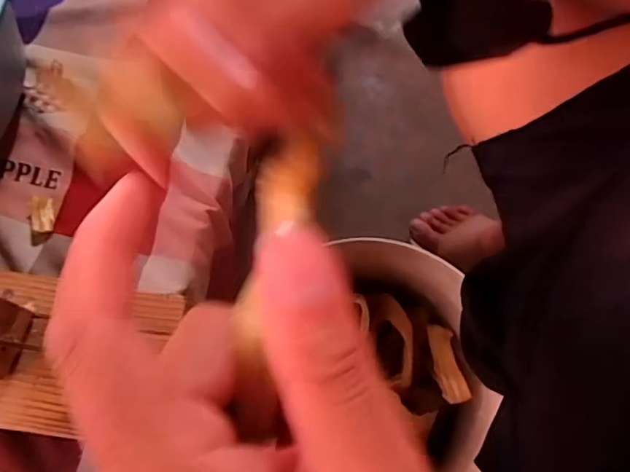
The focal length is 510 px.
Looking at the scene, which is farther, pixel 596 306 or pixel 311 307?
pixel 596 306

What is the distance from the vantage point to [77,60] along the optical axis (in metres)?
0.403

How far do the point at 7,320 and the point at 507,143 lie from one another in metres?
0.334

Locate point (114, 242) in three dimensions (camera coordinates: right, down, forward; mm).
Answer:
(-48, 2, 121)

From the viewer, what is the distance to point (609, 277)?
1.096 ft

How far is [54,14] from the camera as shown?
16.39 inches

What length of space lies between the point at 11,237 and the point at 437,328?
403 millimetres

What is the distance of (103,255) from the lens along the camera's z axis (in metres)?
0.118

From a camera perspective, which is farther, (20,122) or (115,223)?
(20,122)

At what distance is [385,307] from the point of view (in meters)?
0.553

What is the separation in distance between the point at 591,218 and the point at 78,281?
1.059 ft

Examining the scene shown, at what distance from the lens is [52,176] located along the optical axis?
0.371 metres

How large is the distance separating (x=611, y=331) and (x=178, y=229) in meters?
0.298

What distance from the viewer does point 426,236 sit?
2.368 feet

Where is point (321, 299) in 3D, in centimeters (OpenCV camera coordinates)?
(0.1, 1.4, 10.9)

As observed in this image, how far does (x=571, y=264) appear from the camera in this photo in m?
0.339

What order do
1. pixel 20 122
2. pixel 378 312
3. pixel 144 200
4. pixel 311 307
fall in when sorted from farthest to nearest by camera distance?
1. pixel 378 312
2. pixel 20 122
3. pixel 144 200
4. pixel 311 307

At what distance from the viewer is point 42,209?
35.4 centimetres

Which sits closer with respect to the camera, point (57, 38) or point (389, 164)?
point (57, 38)

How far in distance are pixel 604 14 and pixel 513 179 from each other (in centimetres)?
12.2

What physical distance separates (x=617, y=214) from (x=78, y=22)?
0.425m

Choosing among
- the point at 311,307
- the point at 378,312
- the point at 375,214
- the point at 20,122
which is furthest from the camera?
the point at 375,214

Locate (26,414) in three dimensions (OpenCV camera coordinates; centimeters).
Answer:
(-16.0, 9.9, 28.3)
